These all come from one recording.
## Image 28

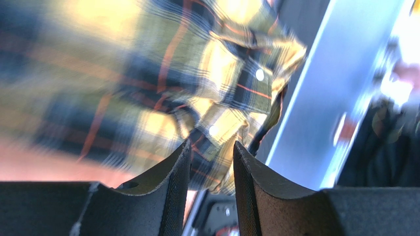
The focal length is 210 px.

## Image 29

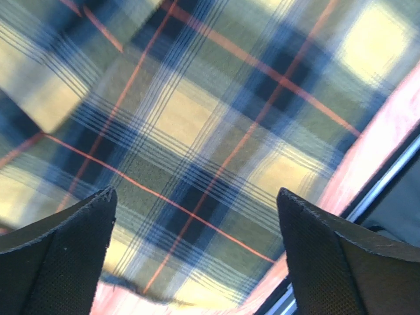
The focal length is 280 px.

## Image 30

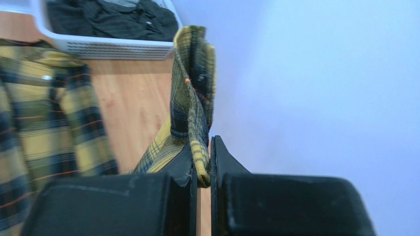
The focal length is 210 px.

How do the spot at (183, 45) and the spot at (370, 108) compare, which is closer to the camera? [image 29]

The spot at (183, 45)

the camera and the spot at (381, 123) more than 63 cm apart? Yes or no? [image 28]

Yes

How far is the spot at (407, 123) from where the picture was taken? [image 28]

Roughly 76.3 cm

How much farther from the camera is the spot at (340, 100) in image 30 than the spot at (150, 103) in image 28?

7.8 cm

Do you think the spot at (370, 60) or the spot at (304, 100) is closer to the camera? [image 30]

The spot at (370, 60)

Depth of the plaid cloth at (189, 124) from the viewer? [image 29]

Roughly 23.5 cm

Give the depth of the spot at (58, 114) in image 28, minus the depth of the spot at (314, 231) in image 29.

8.7 cm

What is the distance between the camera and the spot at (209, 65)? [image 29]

Roughly 22.4 cm

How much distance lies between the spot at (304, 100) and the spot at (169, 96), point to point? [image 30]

Roughly 37.9 cm

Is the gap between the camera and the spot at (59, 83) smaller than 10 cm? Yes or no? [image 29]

No

